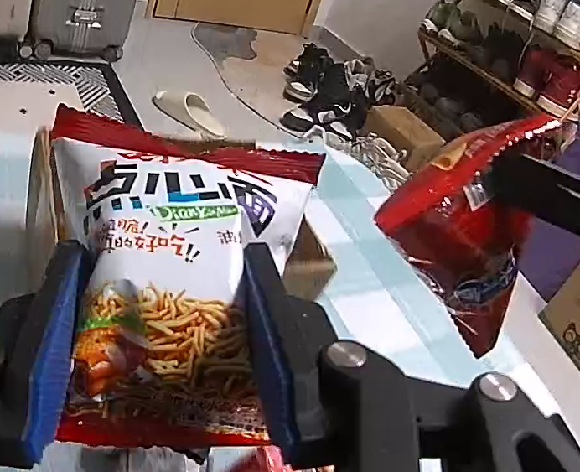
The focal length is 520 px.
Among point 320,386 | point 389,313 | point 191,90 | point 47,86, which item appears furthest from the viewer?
point 191,90

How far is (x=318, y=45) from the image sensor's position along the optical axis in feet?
9.780

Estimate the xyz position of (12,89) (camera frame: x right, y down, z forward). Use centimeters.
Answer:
(-97.8, -50.4, 159.2)

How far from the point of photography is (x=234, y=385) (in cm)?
11.3

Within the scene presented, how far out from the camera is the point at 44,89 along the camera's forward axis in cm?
166.7

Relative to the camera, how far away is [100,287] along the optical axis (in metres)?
0.109

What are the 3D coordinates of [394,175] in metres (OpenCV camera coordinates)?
(0.384, -0.205, 1.859)

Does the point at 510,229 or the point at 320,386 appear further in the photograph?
the point at 510,229

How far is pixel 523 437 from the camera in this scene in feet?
0.237

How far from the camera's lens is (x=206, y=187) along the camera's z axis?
0.131m

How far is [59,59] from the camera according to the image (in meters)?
1.835

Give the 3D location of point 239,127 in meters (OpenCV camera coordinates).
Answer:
(-0.193, -0.418, 1.950)

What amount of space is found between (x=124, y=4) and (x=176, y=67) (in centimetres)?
43.7

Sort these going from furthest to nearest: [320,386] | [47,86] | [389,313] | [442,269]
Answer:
[47,86]
[389,313]
[442,269]
[320,386]

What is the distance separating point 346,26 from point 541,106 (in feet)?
5.103

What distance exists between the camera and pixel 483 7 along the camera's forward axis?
1967 mm

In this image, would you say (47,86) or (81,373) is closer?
(81,373)

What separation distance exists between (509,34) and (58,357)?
2196 millimetres

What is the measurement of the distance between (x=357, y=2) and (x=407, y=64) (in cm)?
58.6

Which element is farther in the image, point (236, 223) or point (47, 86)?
point (47, 86)

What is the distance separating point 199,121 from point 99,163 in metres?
1.779

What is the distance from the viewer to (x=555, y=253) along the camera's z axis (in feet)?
5.853
